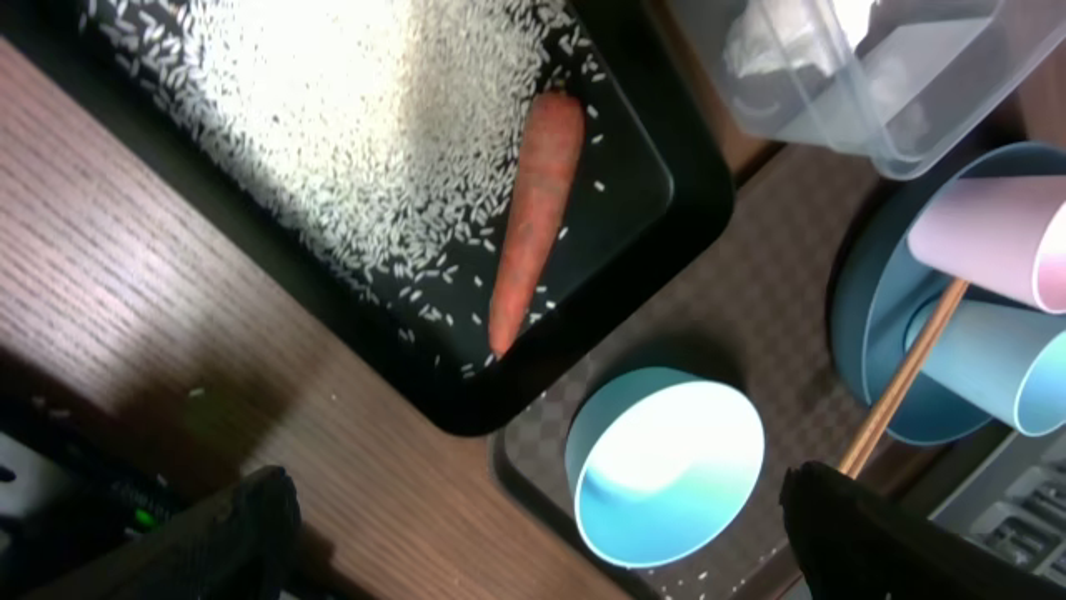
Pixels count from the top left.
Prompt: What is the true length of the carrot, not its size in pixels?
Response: 12.3 centimetres

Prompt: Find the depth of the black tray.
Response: 29.9 centimetres

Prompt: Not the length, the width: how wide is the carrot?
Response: 2.3 centimetres

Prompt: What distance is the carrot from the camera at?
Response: 24.0 centimetres

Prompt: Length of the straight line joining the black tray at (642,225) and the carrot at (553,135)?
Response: 8.4 centimetres

